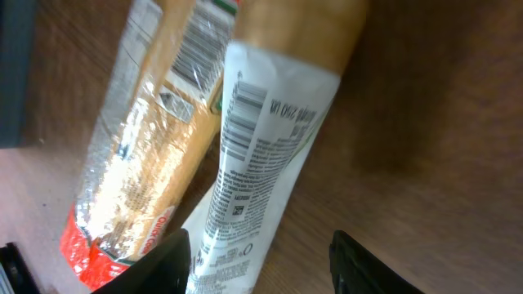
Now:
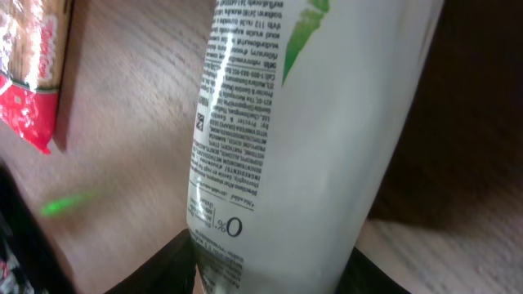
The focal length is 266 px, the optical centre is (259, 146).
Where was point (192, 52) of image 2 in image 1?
hidden
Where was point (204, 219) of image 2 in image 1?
moved
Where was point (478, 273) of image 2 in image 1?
out of view
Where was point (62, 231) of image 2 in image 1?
out of view
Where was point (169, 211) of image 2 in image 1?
out of view
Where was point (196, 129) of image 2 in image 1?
moved
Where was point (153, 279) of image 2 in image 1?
on the gripper
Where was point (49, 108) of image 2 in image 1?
hidden
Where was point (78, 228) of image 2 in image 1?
out of view
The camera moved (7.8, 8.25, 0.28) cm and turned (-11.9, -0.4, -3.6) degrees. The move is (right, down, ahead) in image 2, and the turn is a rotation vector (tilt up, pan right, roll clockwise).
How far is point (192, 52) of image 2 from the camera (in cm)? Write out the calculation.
In image 1: hidden, so can't triangulate
Estimated depth ~ 13.6 cm
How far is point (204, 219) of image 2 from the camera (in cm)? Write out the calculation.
In image 1: it moved, so can't triangulate
Estimated depth ~ 7.6 cm
